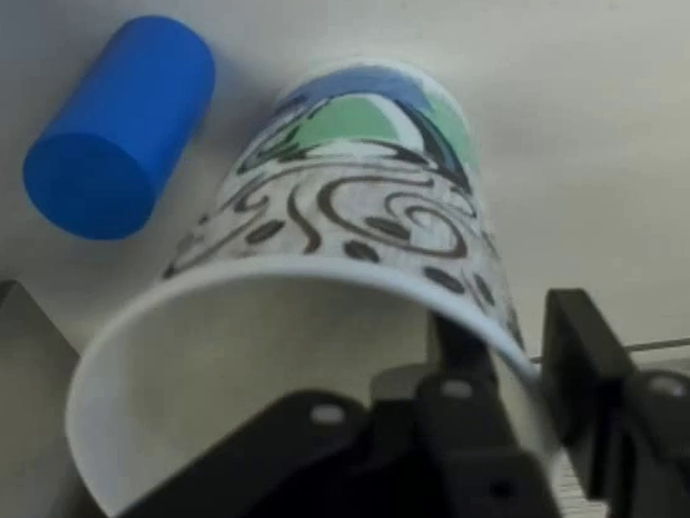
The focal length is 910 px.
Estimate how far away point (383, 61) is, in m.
0.239
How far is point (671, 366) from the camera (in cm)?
28.7
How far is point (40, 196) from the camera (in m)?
0.197
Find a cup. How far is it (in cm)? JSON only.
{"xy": [307, 335], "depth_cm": 20.9}
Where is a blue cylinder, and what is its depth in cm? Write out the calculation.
Position in the image: (108, 148)
Edge pixels: (73, 94), (176, 162)
Apparent size = √((176 - 73)² + (162 - 94)²) = 123 px
Actual size ≈ 2.6 cm
Distance from the camera = focal length · actual size / apparent size = 910 · 2.6 / 123 = 19.2 cm
